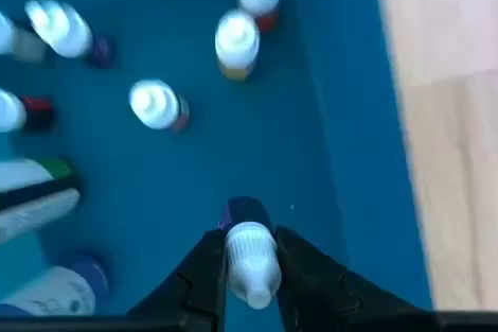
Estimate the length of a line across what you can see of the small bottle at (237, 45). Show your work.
Actual span ≈ 1.7 cm
Opposite edges: (215, 45), (259, 45)
Span in the image = 259 − 215 = 44 px
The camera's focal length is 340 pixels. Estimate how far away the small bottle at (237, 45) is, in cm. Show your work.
Distance = focal length × actual span ÷ span in the image = 340 × 1.7 ÷ 44 = 13.1 cm
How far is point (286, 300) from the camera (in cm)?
8.4
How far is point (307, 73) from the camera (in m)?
0.167
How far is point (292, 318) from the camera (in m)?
0.081
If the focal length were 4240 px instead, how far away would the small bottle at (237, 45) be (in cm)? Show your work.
Distance = focal length × actual span ÷ span in the image = 4240 × 1.7 ÷ 44 = 163.8 cm
